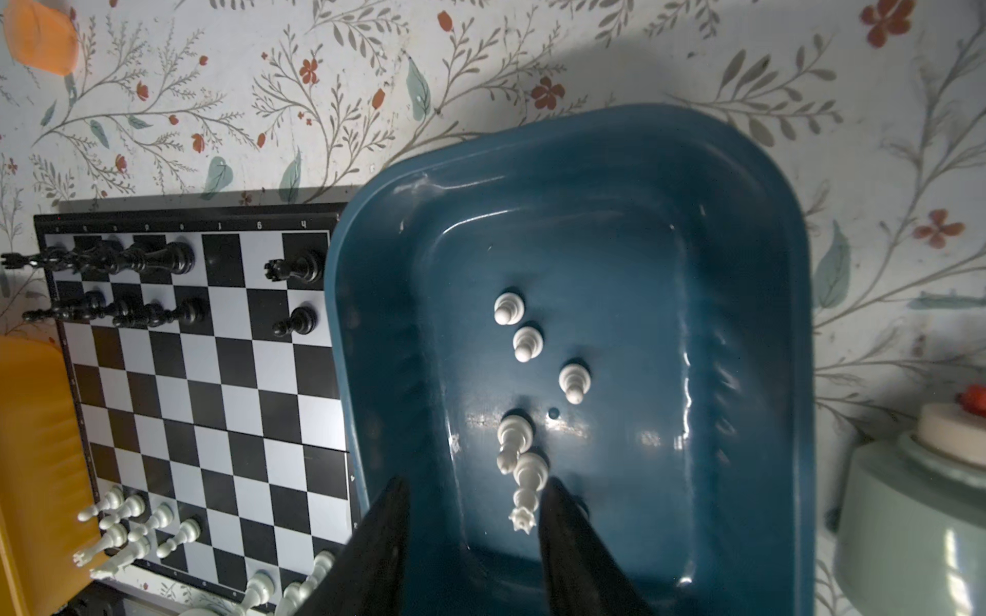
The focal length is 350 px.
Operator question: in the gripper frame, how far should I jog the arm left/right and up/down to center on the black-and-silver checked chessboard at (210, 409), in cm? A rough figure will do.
Left: 18 cm, down: 9 cm
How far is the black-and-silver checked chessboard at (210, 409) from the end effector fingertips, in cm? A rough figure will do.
24 cm
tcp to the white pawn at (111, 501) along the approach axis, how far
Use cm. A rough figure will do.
12 cm
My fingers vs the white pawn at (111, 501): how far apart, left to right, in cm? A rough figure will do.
Left: 29 cm
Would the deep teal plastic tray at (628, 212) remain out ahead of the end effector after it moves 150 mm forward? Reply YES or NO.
NO
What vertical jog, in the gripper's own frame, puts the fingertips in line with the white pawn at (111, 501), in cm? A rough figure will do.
Down: 18 cm
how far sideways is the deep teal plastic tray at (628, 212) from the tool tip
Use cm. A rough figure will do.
Right: 7 cm
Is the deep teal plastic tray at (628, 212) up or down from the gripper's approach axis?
Up
